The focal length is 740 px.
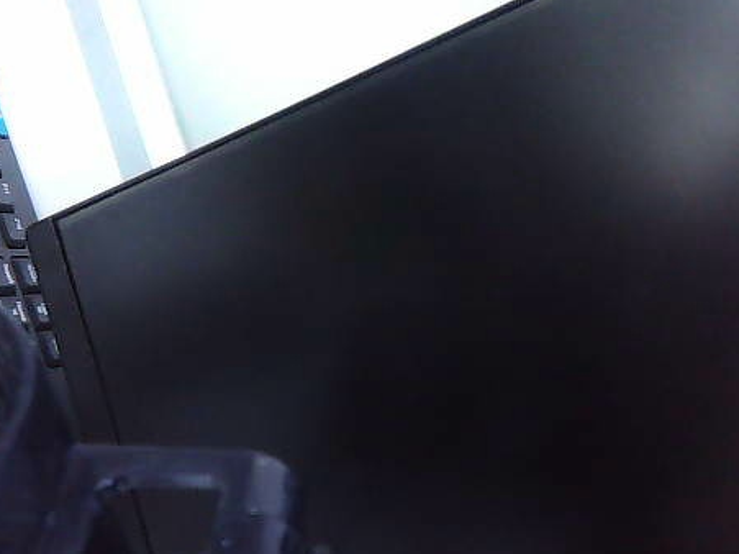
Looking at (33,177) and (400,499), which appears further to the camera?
(33,177)

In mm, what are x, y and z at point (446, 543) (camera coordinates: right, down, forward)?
(25, 85, 239)

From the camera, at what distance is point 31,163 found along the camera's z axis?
1.356 feet

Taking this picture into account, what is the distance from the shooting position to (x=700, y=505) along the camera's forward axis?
217 mm

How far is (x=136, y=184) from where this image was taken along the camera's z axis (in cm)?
27.6

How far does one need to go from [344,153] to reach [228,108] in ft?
0.537

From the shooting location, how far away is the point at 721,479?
0.708 ft

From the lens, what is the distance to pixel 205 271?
26.7 cm

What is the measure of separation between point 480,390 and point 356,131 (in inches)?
3.72

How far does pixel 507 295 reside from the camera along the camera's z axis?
23.4cm

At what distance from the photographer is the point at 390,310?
24.6 cm

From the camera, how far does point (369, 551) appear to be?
0.811ft

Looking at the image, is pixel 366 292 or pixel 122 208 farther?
pixel 122 208

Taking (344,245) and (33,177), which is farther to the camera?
(33,177)

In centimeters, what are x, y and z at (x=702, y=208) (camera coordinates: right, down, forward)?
(9.7, -2.0, 21.8)

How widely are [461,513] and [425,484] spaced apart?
1.4 centimetres

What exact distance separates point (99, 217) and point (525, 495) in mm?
181

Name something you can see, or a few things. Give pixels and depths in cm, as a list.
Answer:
- monitor (521, 341): 23.3 cm
